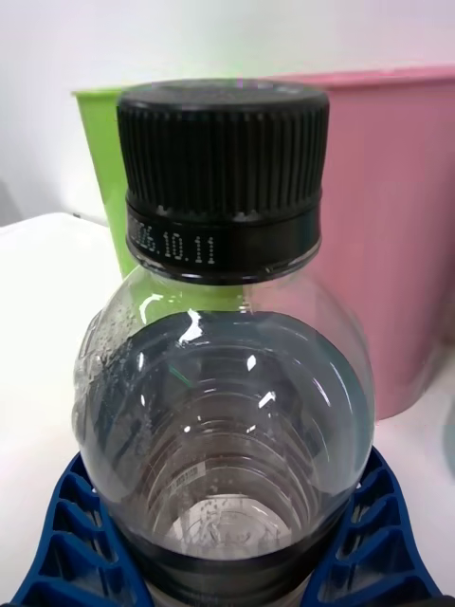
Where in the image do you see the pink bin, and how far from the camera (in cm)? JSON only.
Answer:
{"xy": [398, 229], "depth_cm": 19.2}

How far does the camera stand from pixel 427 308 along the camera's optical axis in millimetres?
225

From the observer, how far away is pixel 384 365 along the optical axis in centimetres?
24.4

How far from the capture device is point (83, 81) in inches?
21.41

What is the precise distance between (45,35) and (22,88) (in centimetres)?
15.3

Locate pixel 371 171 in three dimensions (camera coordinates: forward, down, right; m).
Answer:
(0.177, -0.065, 0.071)

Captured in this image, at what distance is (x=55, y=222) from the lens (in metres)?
0.74

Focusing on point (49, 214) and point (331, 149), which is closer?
point (331, 149)

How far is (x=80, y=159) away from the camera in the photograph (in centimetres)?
65.5

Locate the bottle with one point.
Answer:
(228, 380)

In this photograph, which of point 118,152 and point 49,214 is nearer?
point 118,152

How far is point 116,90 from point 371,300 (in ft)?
0.76

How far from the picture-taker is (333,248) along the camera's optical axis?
0.21m

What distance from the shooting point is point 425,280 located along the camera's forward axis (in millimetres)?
211

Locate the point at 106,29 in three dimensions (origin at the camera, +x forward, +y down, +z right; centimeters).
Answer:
(46.6, -35.0, -14.8)

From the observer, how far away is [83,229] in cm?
69.0

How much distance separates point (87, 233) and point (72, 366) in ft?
1.23

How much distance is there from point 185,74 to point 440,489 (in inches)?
17.92

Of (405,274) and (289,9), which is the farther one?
(289,9)
